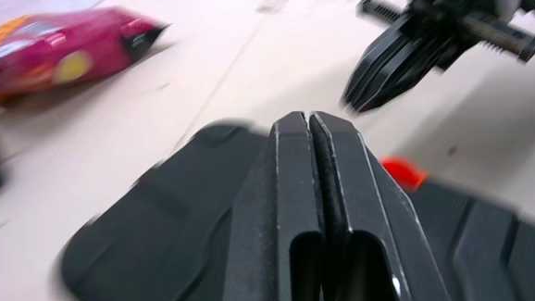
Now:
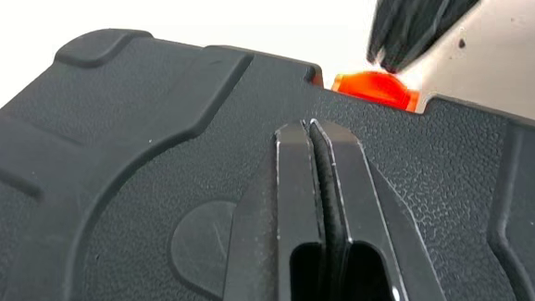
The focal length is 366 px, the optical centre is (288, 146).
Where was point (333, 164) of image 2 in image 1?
moved
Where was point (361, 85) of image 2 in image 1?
hidden
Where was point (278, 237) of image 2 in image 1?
on the gripper
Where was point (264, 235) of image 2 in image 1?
on the gripper
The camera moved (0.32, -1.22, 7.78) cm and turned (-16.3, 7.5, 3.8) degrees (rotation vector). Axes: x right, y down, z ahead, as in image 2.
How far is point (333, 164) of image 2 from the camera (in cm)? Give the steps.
Same point in image 1: it moved, so can't triangulate
Depth by eye ≈ 7.0 cm
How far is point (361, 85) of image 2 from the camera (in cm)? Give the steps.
Same point in image 1: hidden, so can't triangulate
Depth by eye ≈ 13.0 cm
